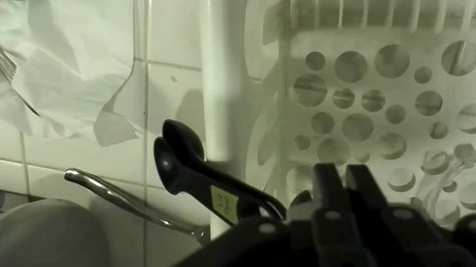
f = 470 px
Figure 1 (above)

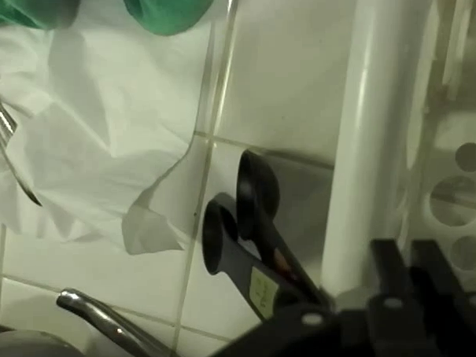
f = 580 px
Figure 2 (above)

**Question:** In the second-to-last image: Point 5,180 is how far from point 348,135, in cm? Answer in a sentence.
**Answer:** Measured point to point, point 348,135 and point 5,180 are 31.6 centimetres apart.

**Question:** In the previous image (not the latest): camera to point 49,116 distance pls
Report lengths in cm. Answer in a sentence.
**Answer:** The distance from the camera to point 49,116 is 36.1 centimetres.

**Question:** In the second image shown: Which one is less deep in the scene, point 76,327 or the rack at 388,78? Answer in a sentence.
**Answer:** Weighing point 76,327 against the rack at 388,78 for camera distance, the nearer is the rack at 388,78.

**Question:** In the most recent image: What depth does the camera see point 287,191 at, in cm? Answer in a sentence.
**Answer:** In camera coordinates, point 287,191 has a depth of 30.1 centimetres.

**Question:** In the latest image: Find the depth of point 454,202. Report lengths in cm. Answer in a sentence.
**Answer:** Seen from the camera, point 454,202 lies at a depth of 26.8 centimetres.

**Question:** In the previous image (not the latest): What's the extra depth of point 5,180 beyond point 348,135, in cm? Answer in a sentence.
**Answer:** Subtracting the depth of point 348,135 from that of point 5,180 gives 10.1 centimetres.

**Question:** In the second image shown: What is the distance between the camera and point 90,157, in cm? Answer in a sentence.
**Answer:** Seen from the camera, point 90,157 lies at a depth of 31.8 centimetres.

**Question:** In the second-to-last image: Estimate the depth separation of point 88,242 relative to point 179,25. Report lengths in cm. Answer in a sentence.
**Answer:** Depth-wise, point 88,242 exceeds point 179,25 by 6.4 centimetres.

